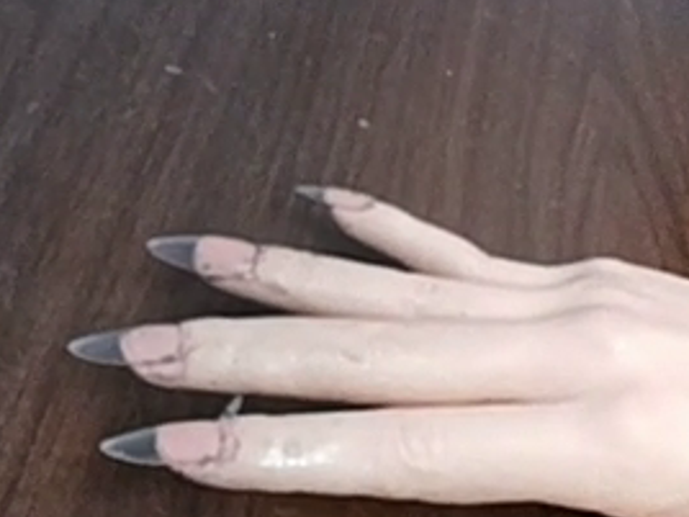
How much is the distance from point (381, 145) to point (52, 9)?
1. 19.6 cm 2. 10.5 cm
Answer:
2
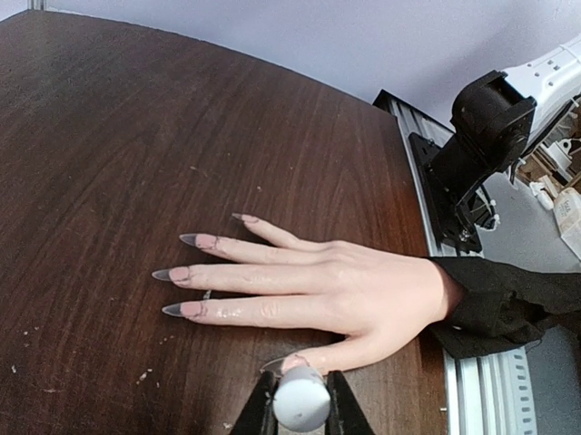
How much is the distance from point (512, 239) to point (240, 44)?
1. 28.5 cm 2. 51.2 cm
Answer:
2
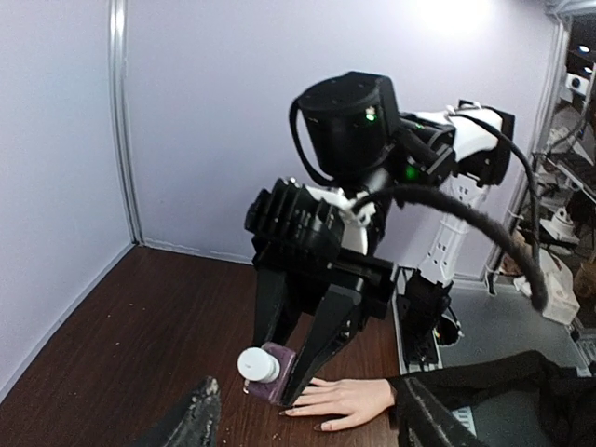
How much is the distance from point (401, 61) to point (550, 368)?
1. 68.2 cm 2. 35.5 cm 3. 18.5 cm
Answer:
1
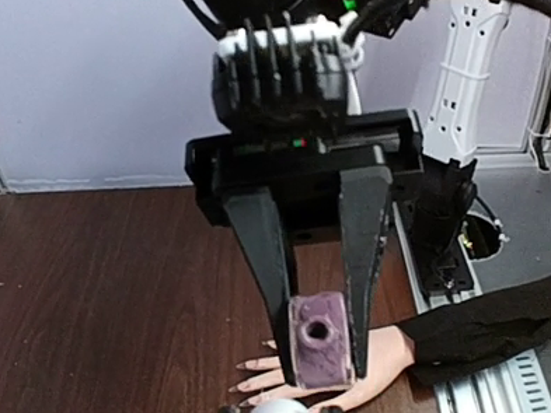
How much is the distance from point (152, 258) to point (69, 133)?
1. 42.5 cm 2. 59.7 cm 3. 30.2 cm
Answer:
3
